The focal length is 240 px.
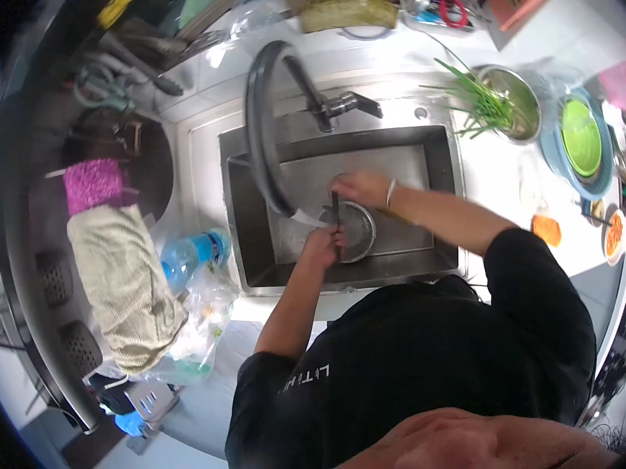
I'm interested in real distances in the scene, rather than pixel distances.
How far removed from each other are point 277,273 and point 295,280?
35.0 cm

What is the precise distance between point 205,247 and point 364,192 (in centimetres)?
37.4

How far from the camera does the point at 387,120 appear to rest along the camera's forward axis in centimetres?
50.3

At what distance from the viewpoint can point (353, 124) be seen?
516mm

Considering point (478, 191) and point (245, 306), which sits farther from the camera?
point (245, 306)

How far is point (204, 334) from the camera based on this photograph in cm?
50.9

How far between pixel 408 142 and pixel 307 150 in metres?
0.317

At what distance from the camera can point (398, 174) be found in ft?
2.307

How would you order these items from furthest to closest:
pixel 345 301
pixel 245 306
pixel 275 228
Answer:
pixel 275 228 → pixel 245 306 → pixel 345 301

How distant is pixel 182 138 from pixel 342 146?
0.489m

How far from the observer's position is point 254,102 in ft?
0.527

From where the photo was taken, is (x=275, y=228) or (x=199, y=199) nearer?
(x=199, y=199)

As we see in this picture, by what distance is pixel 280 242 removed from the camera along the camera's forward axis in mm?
810

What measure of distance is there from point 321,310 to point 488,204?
0.487 meters

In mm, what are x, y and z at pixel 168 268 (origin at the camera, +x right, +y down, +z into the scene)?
(-298, 69, 427)

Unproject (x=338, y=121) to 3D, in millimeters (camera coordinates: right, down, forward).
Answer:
(55, -263, 515)

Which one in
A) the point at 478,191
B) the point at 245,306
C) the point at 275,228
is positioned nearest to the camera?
the point at 478,191

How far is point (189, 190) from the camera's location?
0.612m

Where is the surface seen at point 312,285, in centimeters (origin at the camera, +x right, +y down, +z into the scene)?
(-0.1, 9.9, 46.6)

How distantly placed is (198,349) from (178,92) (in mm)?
571

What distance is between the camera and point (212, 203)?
2.020 ft

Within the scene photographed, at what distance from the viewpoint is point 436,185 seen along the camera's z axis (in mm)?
681
